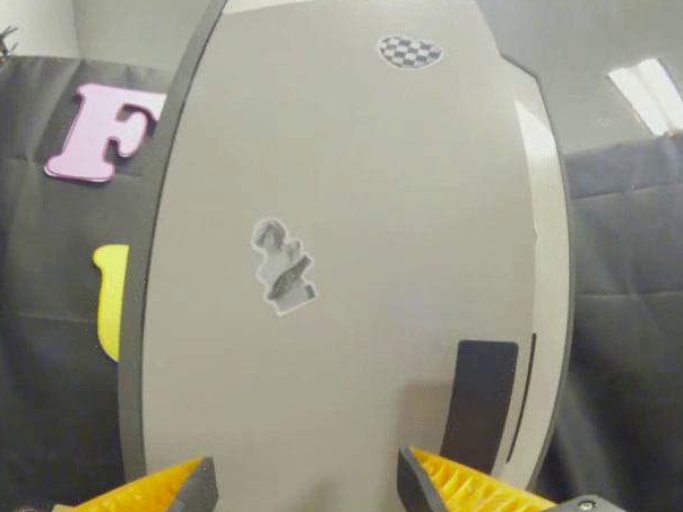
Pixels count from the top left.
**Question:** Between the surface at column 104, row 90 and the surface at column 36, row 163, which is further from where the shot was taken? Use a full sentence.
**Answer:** Of the surface at column 36, row 163 and the surface at column 104, row 90, the more distant from the viewpoint is the surface at column 104, row 90.

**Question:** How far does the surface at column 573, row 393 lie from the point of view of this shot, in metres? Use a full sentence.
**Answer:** Measured from the camera, the surface at column 573, row 393 is 0.936 m away.

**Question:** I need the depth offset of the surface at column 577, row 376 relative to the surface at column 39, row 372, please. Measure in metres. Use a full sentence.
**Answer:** The distance from the camera to the surface at column 577, row 376 minus the distance to the surface at column 39, row 372 comes out to 0.349 m.

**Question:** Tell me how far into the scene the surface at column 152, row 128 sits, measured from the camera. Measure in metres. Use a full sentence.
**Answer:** As far as I can tell, the surface at column 152, row 128 is 0.984 m from the camera.

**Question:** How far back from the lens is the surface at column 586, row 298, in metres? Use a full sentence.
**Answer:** The distance between the camera and the surface at column 586, row 298 comes out to 1.021 m.

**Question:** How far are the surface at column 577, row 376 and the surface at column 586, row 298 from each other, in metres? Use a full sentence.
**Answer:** The 3D distance between the surface at column 577, row 376 and the surface at column 586, row 298 comes to 0.295 m.

